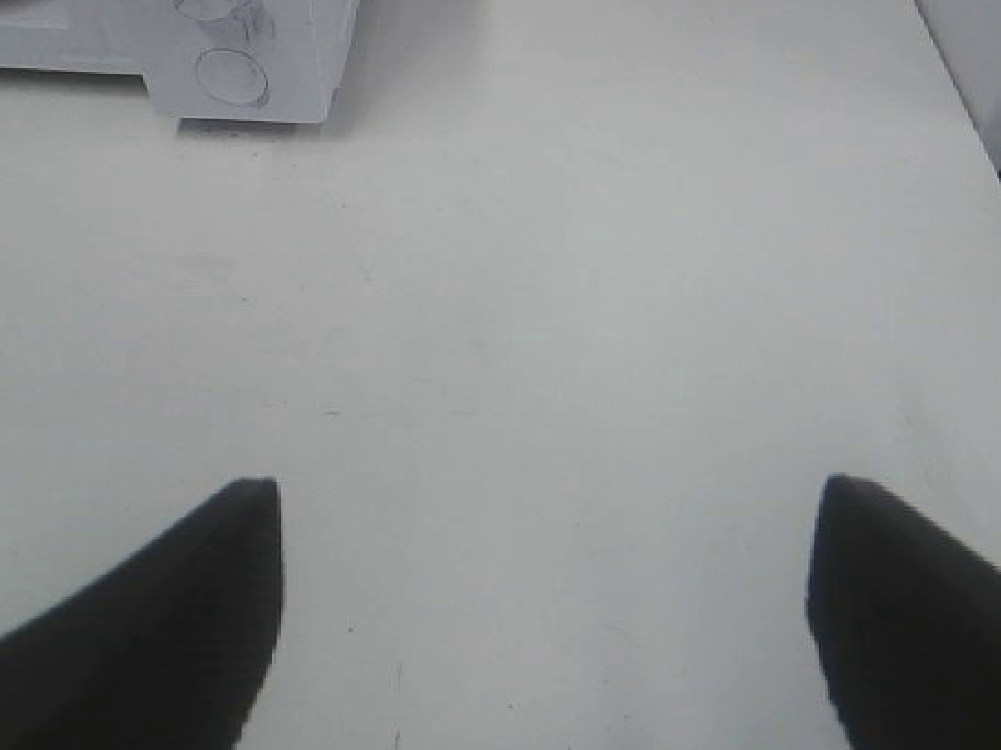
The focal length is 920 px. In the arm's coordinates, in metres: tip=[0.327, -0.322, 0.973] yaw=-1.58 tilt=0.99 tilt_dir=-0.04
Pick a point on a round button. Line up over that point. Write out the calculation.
Round button: at (230, 74)
Going straight down, the gripper lands: below the image
Error right in the image ≈ -0.149 m
Error up in the image ≈ 0.336 m
Image right, in the arm's axes = (cos(yaw), sin(yaw)) = (cos(-1.58), sin(-1.58)) = (-0.009, -1.000)
Image up, in the arm's axes = (-sin(yaw), cos(yaw)) = (1.000, -0.009)
Move = error right · image right + error up · image up = -0.149 · (-0.009, -1.000) + 0.336 · (1.000, -0.009) = (0.337, 0.146) m
New position = tip + move = (0.327, -0.322) + (0.337, 0.146) = (0.664, -0.176) m
Length of the move = √(0.337² + 0.146²) = 0.367 m
Lined up already (within 0.02 m)? 0.367 ≥ 0.02, so no
